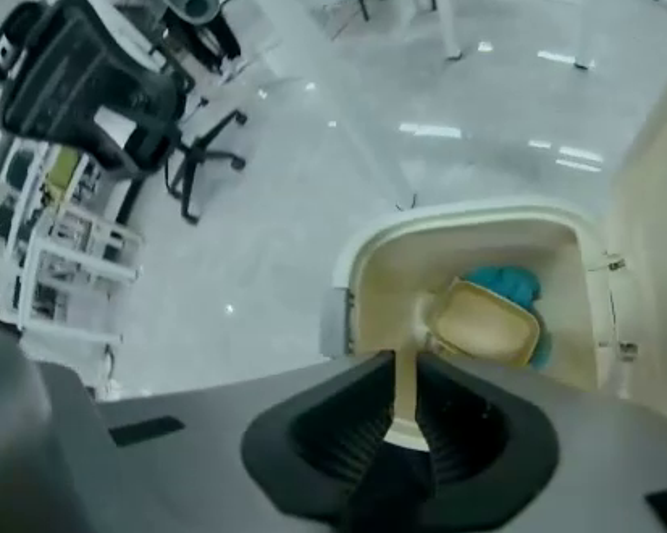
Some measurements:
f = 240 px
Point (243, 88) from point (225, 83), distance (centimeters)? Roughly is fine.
About 50 centimeters apart.
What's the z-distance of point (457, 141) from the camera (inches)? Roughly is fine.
Approximately 24 inches.
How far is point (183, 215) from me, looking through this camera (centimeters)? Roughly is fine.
It's roughly 126 centimeters from the lens.
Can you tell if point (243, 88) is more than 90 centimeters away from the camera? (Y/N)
Y
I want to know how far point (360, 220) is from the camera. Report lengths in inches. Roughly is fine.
The camera is 30 inches from point (360, 220).
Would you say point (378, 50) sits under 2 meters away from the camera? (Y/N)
Y
